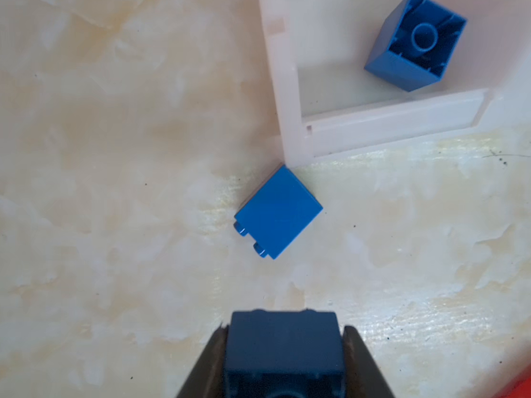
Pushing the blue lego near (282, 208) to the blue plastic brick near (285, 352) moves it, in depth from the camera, closer
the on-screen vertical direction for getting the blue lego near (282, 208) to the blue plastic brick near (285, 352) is down
